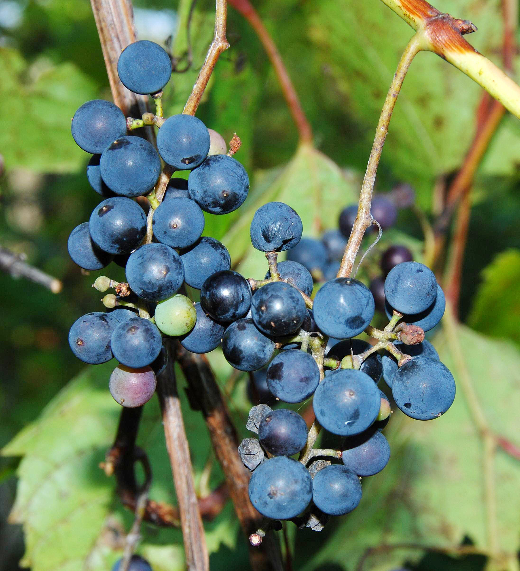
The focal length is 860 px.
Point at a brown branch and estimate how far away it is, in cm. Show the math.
Pixel: (374, 161)
Endpoints: (343, 276), (416, 34)
Size in the image = √((416 - 343)² + (276 - 34)²) = 253 px
Real size ≈ 4.3 cm
Distance from the camera = focal length × real size / size in the image = 860 × 4.3 / 253 = 14.6 cm
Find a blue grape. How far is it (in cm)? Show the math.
Pixel: (347, 402)
Endpoints: (320, 423), (373, 381)
Size in the image = √((373 - 320)² + (423 - 381)²) = 68 px
Real size ≈ 1.1 cm
Distance from the camera = focal length × real size / size in the image = 860 × 1.1 / 68 = 13.9 cm
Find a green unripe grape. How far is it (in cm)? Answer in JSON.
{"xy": [175, 315], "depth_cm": 14.4}
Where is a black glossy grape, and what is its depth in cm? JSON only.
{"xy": [278, 309], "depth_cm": 13.9}
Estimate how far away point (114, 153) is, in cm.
14.4
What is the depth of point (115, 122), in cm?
14.9
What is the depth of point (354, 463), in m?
0.146
